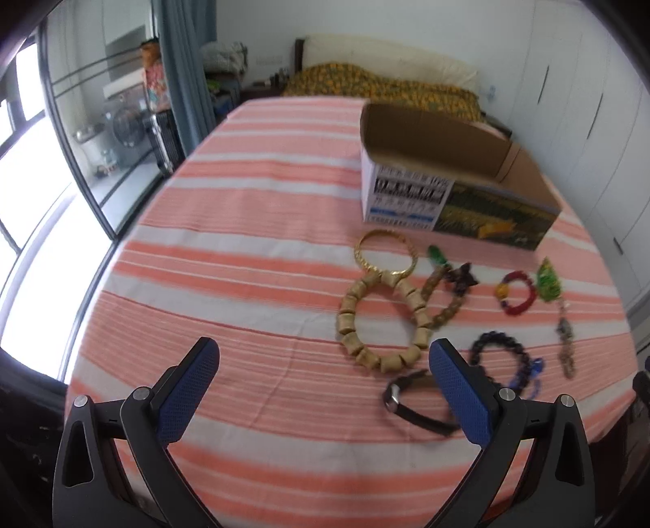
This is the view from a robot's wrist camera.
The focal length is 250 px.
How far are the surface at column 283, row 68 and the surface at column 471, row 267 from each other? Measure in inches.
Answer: 101.9 inches
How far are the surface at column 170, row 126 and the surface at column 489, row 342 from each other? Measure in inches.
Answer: 77.8 inches
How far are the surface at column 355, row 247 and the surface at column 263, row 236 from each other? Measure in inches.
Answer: 4.0 inches
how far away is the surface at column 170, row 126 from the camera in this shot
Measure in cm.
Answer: 131.1 centimetres
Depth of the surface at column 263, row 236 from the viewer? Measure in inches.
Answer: 10.7 inches
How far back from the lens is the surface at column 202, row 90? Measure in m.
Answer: 1.337 metres
